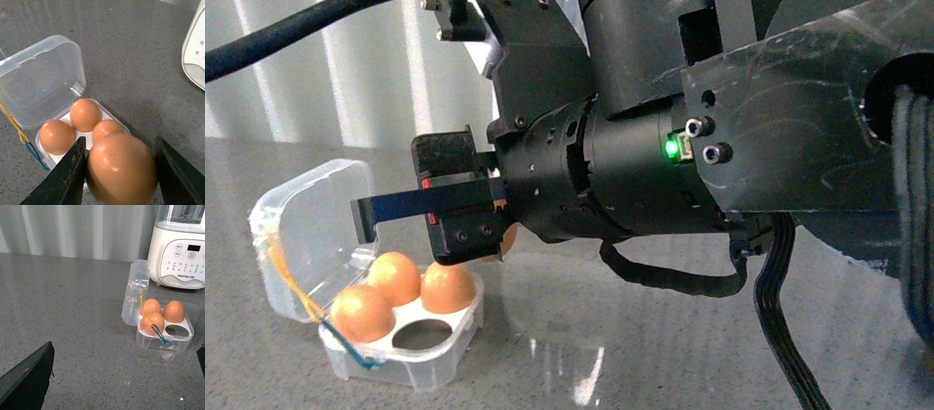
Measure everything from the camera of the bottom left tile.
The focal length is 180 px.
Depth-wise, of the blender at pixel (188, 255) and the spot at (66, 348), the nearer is the spot at (66, 348).
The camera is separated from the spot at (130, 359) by 301 mm.
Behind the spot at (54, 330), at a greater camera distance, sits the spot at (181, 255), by 104 mm.
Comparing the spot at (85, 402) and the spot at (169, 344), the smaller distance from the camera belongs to the spot at (85, 402).
